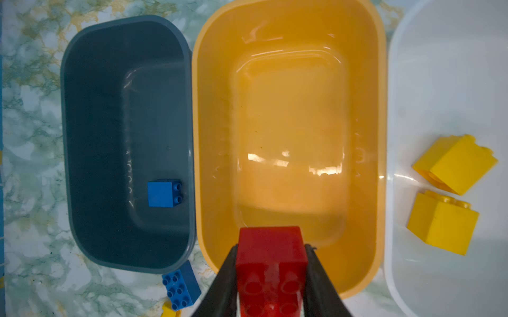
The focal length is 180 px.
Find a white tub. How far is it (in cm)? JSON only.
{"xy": [448, 50], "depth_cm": 17.6}
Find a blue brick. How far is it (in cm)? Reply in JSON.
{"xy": [180, 283], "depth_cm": 23.4}
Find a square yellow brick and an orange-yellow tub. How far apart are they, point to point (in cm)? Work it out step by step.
Square yellow brick: pixel (441, 222), depth: about 15.7 cm
Orange-yellow tub: pixel (290, 60), depth: about 20.9 cm
Difference across the image: about 20.5 cm
Depth difference = 20.9 - 15.7 = 5.2 cm
Total distance = sqrt(difference across the image^2 + depth difference^2) = sqrt(20.5^2 + 5.2^2) = 21.1 cm
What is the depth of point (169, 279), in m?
0.236
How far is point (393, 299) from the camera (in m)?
0.200
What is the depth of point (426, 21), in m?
0.135
